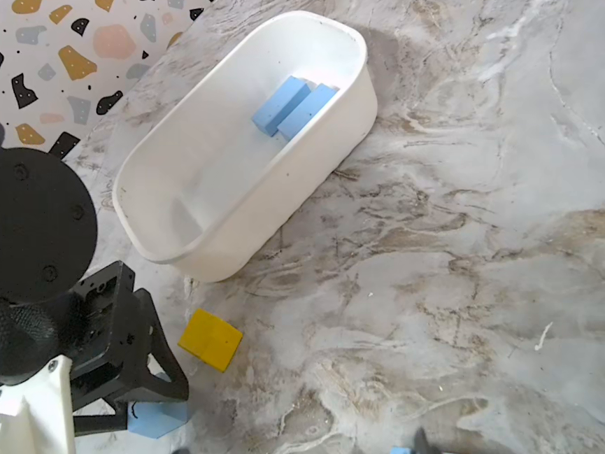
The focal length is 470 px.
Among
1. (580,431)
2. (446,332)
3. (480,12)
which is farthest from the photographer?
(480,12)

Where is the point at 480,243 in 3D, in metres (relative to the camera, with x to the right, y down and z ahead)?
(0.120, 0.009, 0.316)

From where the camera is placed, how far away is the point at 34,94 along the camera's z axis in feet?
2.274

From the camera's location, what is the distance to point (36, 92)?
695 mm

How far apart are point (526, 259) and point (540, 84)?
0.462 feet

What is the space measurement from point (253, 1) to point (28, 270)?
0.554m

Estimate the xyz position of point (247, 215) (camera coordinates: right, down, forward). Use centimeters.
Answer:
(-4.2, -0.9, 36.3)

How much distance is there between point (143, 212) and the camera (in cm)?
43.9

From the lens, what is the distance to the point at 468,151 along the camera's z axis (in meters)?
0.356

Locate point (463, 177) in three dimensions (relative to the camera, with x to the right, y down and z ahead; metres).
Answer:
(0.120, -0.035, 0.348)

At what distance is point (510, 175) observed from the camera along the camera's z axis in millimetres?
330

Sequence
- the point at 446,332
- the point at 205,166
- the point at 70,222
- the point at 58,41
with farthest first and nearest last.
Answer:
the point at 58,41, the point at 205,166, the point at 446,332, the point at 70,222

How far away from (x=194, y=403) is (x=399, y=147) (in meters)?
0.248

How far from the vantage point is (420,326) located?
308mm

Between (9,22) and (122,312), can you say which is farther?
(9,22)

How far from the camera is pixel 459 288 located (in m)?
0.307

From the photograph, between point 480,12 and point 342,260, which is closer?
point 342,260

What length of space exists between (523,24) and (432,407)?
0.997ft

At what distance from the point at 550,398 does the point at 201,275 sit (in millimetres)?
256

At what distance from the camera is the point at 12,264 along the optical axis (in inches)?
6.93

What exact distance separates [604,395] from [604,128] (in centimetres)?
16.7

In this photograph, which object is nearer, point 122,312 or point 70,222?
point 70,222

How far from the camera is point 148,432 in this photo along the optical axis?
0.348 meters
